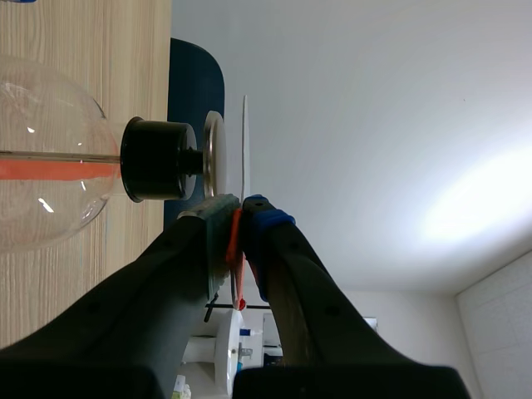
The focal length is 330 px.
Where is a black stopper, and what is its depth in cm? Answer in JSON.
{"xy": [161, 162], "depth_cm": 13.6}
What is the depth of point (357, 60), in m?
1.010
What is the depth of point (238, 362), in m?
2.272
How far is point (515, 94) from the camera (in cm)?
107.5
